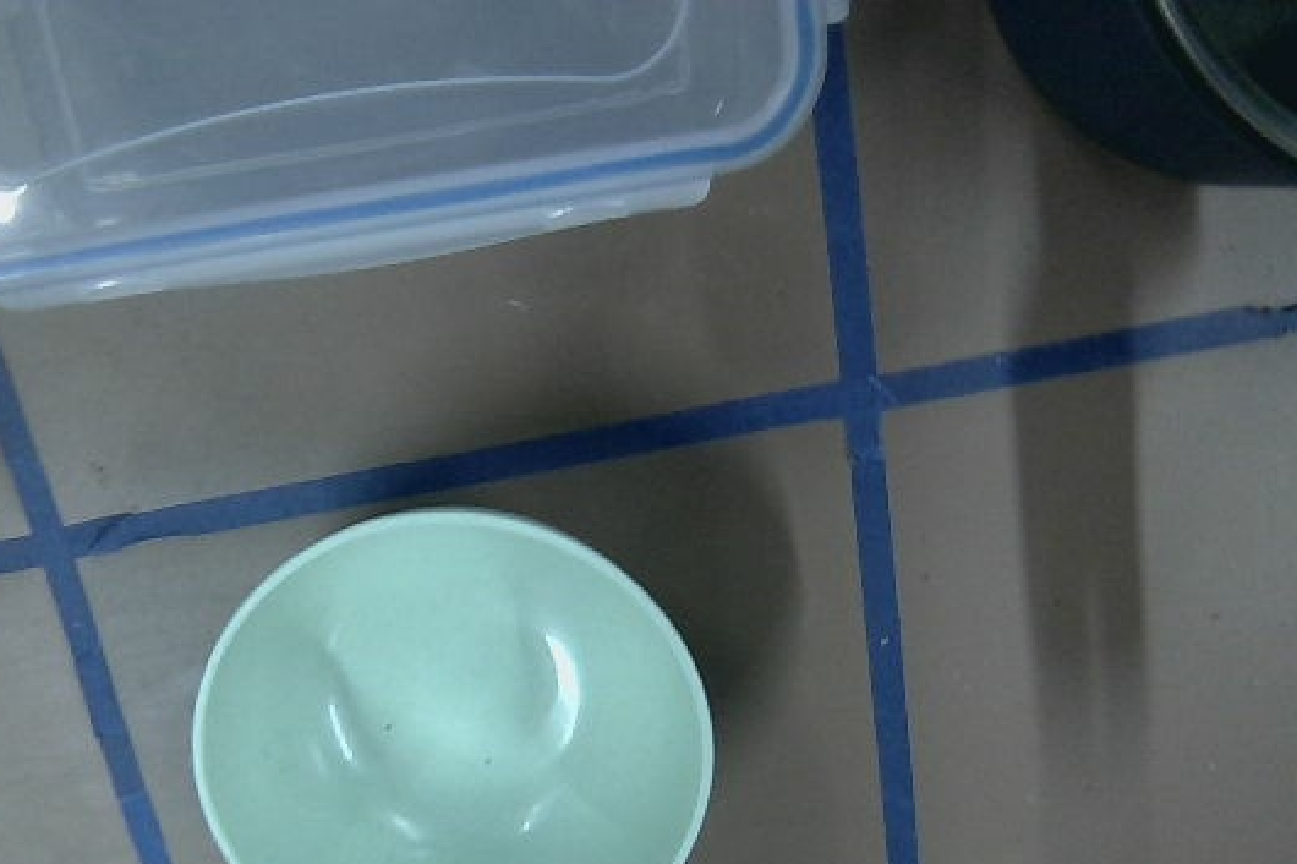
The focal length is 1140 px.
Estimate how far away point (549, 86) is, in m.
0.29
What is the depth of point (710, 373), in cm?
31.7
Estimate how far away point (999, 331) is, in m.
0.31
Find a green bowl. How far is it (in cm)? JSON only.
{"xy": [451, 720], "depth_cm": 34.8}
